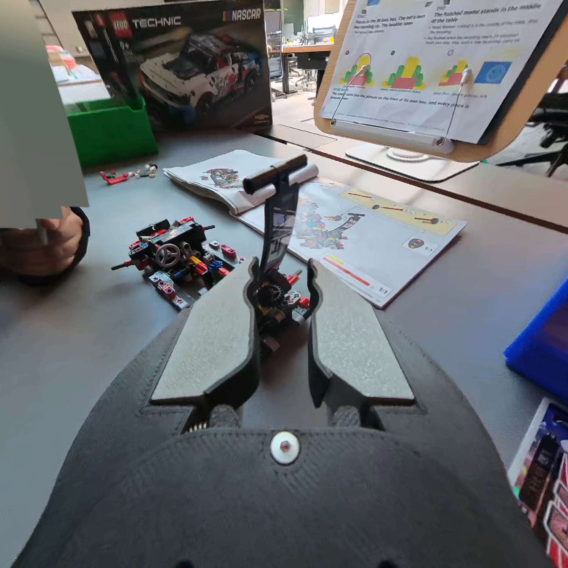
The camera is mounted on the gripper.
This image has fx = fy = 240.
Operator: So how far away from us is the dark box at pixel (184, 67) in this picture (cm)? Use a full sentence.
Robot: The distance from the camera to the dark box at pixel (184, 67) comes out to 65 cm.
Operator: What is the true 3D distance from the upright black strip at pixel (278, 227) to the dark box at pixel (184, 67) (cm)? Use a full sentence.
Robot: The direct distance between the upright black strip at pixel (278, 227) and the dark box at pixel (184, 67) works out to 81 cm.
Operator: How far away from the viewer does the table at pixel (92, 322) sit (cm)? Use a full sentence.
Robot: Seen from the camera, the table at pixel (92, 322) lies at a depth of 24 cm.
Operator: From the camera, how far is pixel (266, 240) (cm)? Use a full sentence.
Robot: From where the picture was taken, pixel (266, 240) is about 13 cm away.
Operator: How far off is pixel (135, 189) from whoever took this picture (cm)? Tell me briefly.
Robot: From the lens, pixel (135, 189) is about 47 cm away.
Operator: Tell me the distance from the viewpoint to the open booklet at pixel (384, 245). (in cm) Use a full sentence.
Robot: In camera coordinates, the open booklet at pixel (384, 245) has a depth of 29 cm.
Operator: Quick one: depth of pixel (564, 245) (cm)? Use a full sentence.
Robot: From the viewpoint of this photo, pixel (564, 245) is 28 cm away.
